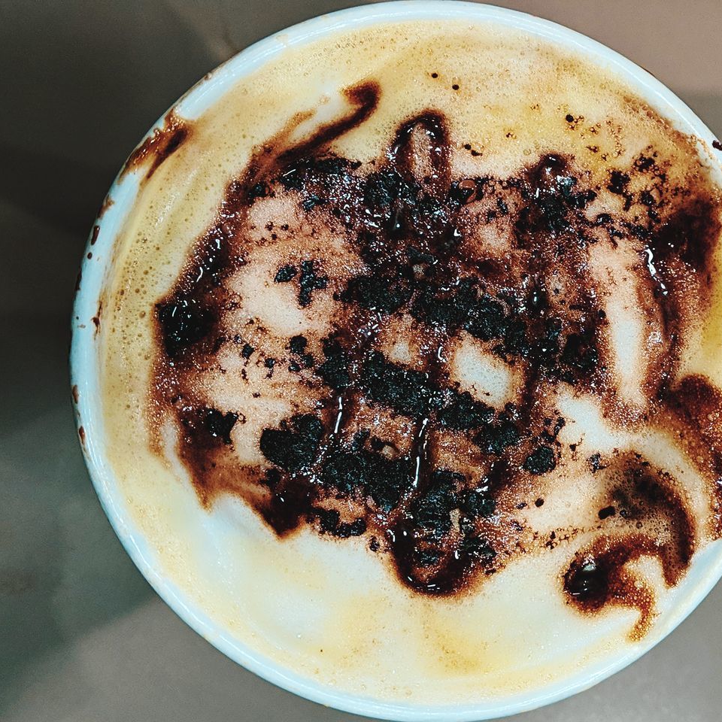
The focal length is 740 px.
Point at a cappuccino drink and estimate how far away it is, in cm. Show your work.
Location: (435, 359)
Edge pixels: (175, 109), (671, 614)
Span in the image = sqrt((671 - 175)**2 + (614 - 109)**2) = 708 px
Real span ~ 8.6 cm
Distance = focal length * real span / span in the image = 740 * 8.6 / 708 = 9.0 cm
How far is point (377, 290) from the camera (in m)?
0.092
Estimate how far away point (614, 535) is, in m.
0.092
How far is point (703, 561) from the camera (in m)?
0.086
